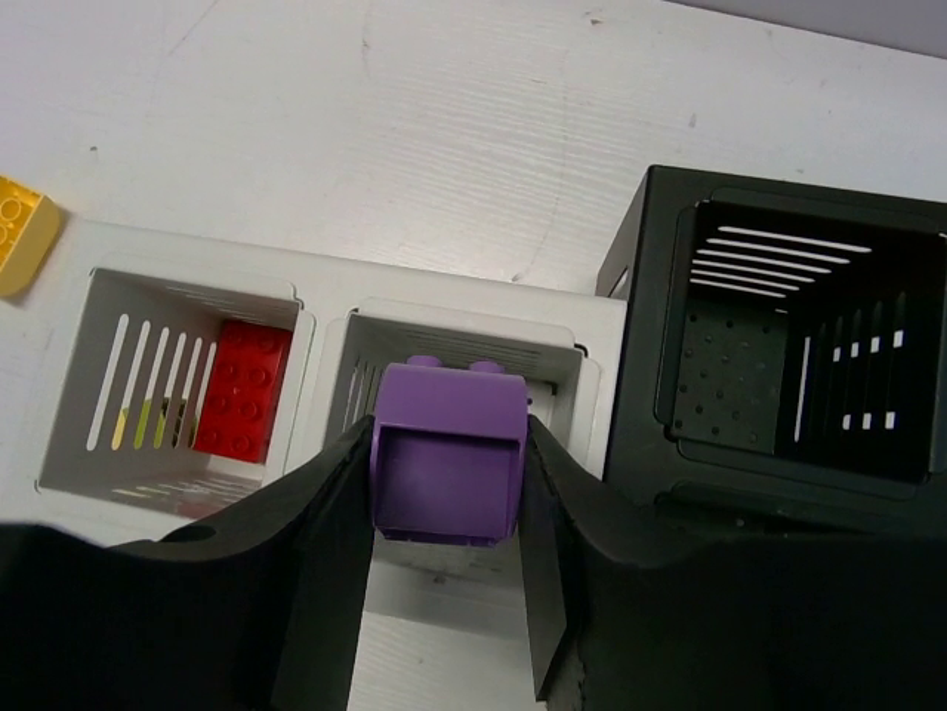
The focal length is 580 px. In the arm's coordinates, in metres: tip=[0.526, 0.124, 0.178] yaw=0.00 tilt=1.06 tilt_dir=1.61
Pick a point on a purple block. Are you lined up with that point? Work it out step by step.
Purple block: pixel (447, 471)
Spot straight below the gripper: (449, 428)
Gap right in the picture ≈ 0.002 m
Gap up in the picture ≈ -0.011 m
Picture right, in the arm's axes = (cos(yaw), sin(yaw)) = (cos(0.00), sin(0.00)) = (1.000, 0.000)
Picture up, in the arm's axes = (-sin(yaw), cos(yaw)) = (0.000, 1.000)
Move = gap right · picture right + gap up · picture up = 0.002 · (1.000, 0.000) + (-0.011) · (0.000, 1.000) = (0.002, -0.011) m
Target = tip + move = (0.526, 0.124) + (0.002, -0.011) = (0.528, 0.113) m
Distance to move = √(0.002² + (-0.011)²) = 0.011 m
Lined up (within 0.02 m)? 0.011 < 0.02, so yes
